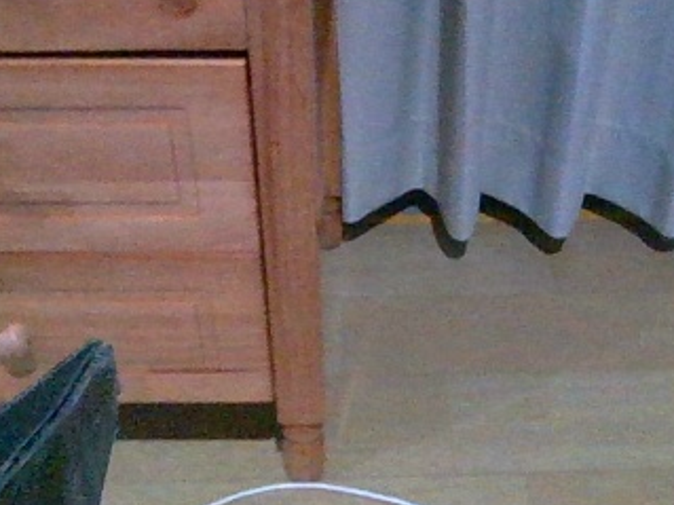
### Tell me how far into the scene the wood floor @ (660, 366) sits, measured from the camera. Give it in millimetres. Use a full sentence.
The z-distance from the camera to the wood floor @ (660, 366) is 848 mm.

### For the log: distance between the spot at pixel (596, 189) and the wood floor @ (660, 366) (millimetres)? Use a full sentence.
Between the spot at pixel (596, 189) and the wood floor @ (660, 366), the distance is 237 mm.

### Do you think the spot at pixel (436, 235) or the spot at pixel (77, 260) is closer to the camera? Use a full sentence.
Of the spot at pixel (436, 235) and the spot at pixel (77, 260), nearest the camera position is the spot at pixel (77, 260).

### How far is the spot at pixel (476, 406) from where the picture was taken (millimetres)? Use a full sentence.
By my estimate, the spot at pixel (476, 406) is 826 mm from the camera.

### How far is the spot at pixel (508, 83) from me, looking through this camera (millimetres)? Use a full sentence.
The distance from the camera to the spot at pixel (508, 83) comes out to 921 mm.

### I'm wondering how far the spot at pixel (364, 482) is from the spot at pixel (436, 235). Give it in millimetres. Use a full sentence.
The Euclidean distance from the spot at pixel (436, 235) to the spot at pixel (364, 482) measures 360 mm.

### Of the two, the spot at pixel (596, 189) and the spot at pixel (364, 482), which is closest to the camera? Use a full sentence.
Comparing the spot at pixel (596, 189) with the spot at pixel (364, 482), the nearer to the camera is the spot at pixel (364, 482).

